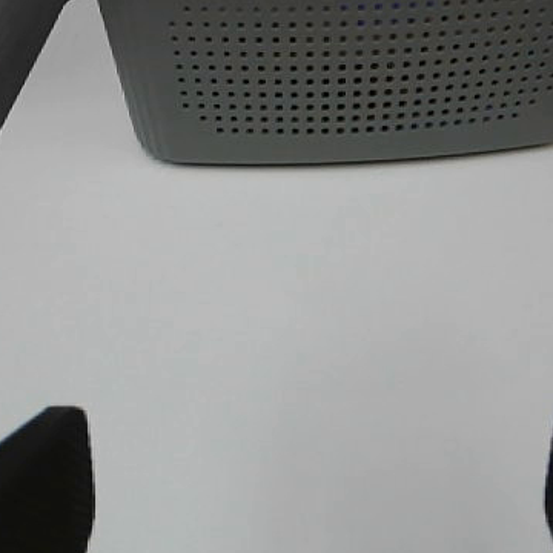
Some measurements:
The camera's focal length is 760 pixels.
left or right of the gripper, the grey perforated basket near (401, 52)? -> Right.
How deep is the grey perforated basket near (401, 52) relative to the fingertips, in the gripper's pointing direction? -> 387 mm.
